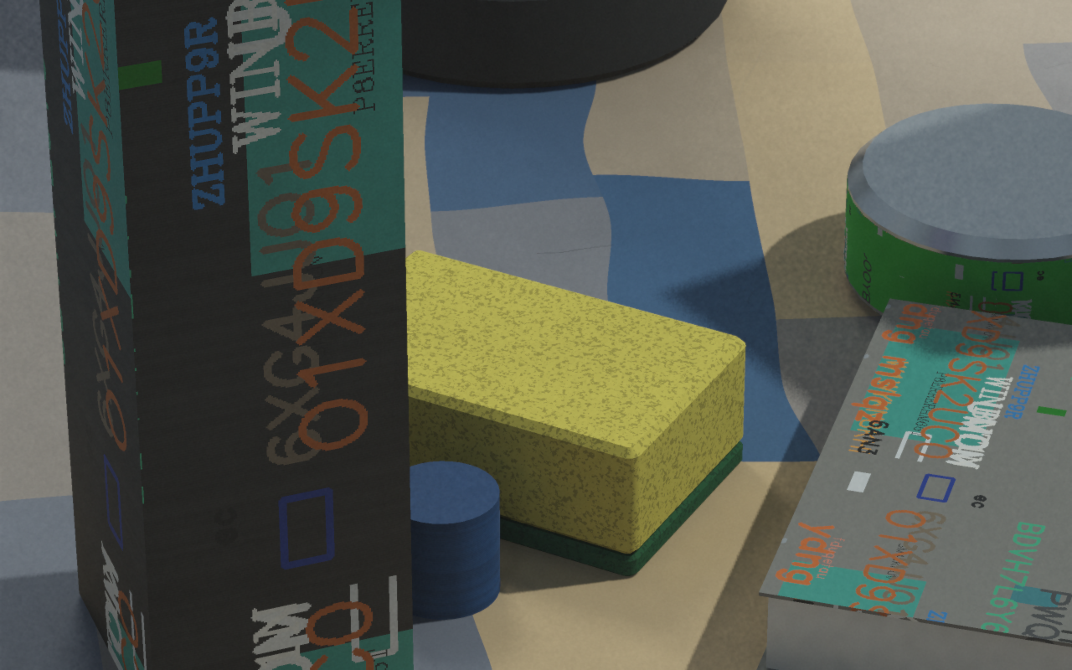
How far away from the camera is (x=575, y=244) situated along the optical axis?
3.938ft

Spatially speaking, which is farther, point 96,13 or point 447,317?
point 447,317

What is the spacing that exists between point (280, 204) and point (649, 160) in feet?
1.044

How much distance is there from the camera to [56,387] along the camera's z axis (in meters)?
1.135

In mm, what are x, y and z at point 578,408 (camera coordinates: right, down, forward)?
(10, 18, 1055)

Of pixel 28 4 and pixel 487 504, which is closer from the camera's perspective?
pixel 487 504

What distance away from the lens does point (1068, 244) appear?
1.133m

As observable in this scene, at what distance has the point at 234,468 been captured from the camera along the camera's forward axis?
96.7 centimetres

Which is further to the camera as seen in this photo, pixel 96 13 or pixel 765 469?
pixel 765 469

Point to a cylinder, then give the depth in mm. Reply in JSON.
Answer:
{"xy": [454, 539], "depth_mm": 1030}

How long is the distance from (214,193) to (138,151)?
0.021 m

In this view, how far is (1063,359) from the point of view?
1101 millimetres

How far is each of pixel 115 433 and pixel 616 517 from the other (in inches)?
5.45

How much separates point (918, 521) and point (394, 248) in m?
0.162

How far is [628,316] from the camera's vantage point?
1093 mm

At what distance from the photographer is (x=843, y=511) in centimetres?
104.0

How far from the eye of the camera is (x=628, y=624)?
104.0cm

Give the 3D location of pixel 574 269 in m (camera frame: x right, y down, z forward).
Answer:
(0.011, -0.018, 1.188)
